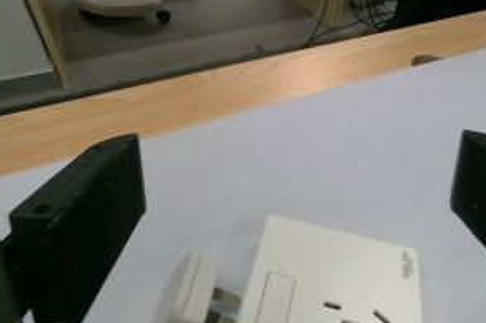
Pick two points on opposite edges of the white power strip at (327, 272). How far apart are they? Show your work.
Actual span ≈ 8.6 cm
Endpoints: (252, 272), (418, 272)
Apparent span = 418 - 252 = 166 px
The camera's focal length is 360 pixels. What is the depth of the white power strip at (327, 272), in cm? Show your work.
Distance from the camera = focal length · actual span / apparent span = 360 · 8.6 / 166 = 18.7 cm
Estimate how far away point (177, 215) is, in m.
0.233
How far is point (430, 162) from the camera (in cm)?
27.6
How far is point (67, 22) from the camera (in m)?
1.663
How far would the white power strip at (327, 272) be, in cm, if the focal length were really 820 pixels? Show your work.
Distance from the camera = focal length · actual span / apparent span = 820 · 8.6 / 166 = 42.5 cm
